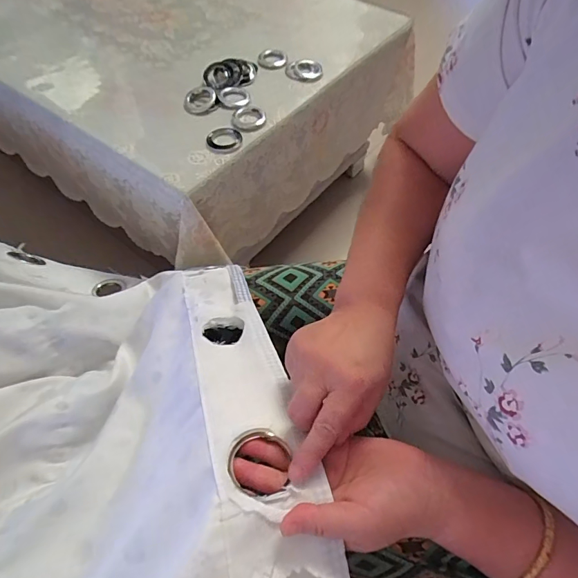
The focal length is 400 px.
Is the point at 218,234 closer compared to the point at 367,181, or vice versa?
the point at 218,234

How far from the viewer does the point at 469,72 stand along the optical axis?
0.273m

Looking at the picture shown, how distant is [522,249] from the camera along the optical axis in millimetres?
236

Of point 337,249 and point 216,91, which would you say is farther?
point 337,249

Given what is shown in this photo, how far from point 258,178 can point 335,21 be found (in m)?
0.499

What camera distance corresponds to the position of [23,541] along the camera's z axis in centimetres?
33.4

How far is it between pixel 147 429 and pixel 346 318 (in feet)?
0.810

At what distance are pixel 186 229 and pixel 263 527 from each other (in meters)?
0.544

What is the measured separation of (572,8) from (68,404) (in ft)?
1.716

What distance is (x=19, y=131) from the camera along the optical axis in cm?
102.4

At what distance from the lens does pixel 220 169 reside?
2.294 feet

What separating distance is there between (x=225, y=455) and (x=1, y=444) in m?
0.268

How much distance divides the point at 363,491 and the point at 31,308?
1.643ft

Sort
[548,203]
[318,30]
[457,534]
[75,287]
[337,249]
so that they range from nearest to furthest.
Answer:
[548,203], [457,534], [75,287], [318,30], [337,249]

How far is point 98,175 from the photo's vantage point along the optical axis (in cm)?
86.6

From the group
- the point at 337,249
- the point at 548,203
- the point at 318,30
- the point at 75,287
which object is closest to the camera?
the point at 548,203

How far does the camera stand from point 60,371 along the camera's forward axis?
1.742 feet

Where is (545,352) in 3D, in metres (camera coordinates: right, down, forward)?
(0.142, 0.035, 0.214)

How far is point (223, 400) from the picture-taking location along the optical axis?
0.337 m

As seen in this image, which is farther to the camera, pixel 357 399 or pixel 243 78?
pixel 243 78

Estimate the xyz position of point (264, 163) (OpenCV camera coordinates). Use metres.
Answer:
(-0.048, -0.249, 0.798)

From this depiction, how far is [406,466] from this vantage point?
0.916 feet

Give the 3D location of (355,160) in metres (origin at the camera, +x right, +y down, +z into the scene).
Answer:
(0.209, -0.404, 1.250)
